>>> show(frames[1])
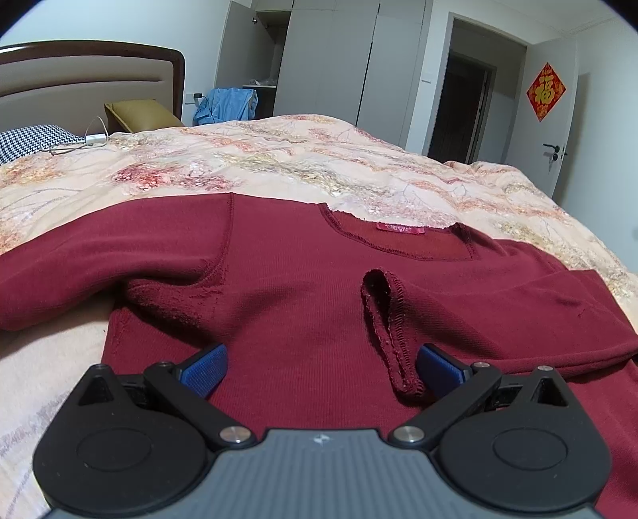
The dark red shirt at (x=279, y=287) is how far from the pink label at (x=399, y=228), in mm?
193 mm

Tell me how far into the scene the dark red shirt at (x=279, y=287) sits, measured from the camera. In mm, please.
162 mm

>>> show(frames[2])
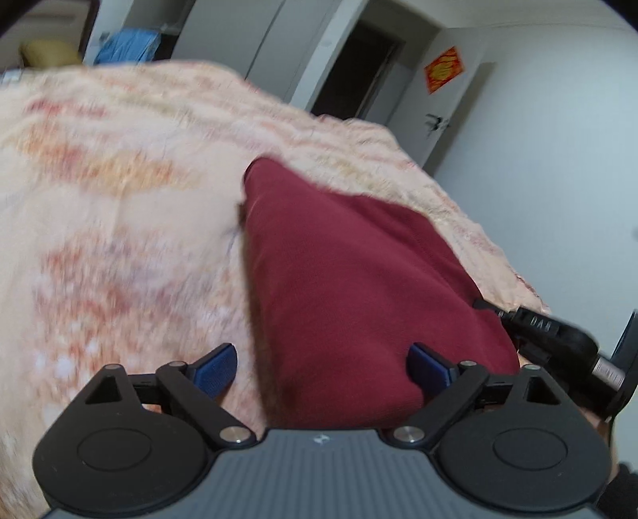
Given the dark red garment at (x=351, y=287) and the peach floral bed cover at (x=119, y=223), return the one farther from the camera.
the peach floral bed cover

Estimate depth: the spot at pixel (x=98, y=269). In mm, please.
143 mm

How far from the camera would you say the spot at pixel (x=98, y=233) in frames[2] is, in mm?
163 mm

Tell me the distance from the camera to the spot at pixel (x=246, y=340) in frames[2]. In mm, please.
165 mm

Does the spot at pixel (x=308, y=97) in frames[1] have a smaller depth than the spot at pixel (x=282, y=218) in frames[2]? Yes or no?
no

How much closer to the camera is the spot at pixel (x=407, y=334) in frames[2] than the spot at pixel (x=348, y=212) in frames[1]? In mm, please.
209 mm

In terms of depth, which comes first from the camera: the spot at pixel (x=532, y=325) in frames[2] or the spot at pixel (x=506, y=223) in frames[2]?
the spot at pixel (x=532, y=325) in frames[2]

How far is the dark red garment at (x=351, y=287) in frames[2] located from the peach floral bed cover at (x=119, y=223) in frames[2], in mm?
176 mm

